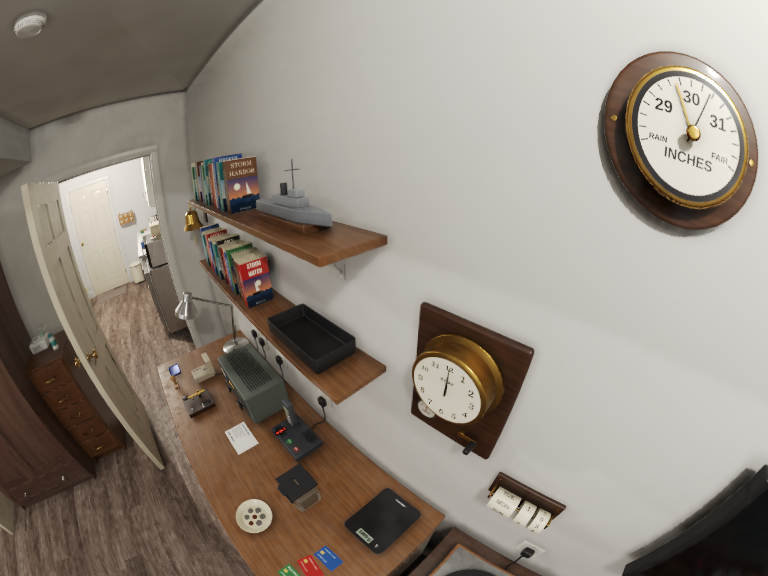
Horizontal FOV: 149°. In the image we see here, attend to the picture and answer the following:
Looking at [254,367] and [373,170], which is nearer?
[373,170]

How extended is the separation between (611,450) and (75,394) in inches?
103.69

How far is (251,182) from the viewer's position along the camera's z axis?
0.855 m

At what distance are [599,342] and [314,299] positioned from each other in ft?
2.555

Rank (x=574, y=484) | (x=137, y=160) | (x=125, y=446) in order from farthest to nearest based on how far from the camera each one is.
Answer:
(x=137, y=160) → (x=125, y=446) → (x=574, y=484)

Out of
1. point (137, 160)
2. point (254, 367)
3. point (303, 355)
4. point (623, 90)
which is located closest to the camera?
point (623, 90)

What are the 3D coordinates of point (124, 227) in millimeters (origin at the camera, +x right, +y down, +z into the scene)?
(-4704, -1097, 3824)

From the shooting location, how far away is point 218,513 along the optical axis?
2.407 ft

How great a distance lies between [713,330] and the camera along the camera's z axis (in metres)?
0.214

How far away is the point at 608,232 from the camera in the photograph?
30.6 cm

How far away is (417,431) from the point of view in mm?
764

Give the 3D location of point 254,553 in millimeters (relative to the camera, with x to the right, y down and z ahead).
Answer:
(-427, 876, 627)

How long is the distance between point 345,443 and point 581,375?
0.984 meters

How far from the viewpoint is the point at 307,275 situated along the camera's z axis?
2.936 ft

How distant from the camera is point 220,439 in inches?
40.91

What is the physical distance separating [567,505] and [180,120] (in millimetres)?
2777

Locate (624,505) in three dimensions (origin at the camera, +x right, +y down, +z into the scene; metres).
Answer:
(0.505, 0.457, 0.349)

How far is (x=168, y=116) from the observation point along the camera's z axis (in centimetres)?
145.9

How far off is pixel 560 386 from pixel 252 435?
3.901 feet

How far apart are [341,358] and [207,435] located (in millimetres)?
874

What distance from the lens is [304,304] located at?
0.938m

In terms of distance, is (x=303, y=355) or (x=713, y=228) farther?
(x=303, y=355)

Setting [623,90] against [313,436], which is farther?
[313,436]
